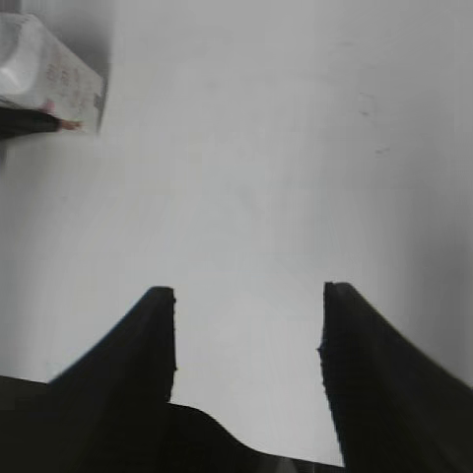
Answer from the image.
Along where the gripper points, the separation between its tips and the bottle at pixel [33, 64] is 24.2 cm.
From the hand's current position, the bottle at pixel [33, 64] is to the left.
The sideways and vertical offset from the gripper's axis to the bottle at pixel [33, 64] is 13.8 cm to the left and 3.2 cm up.
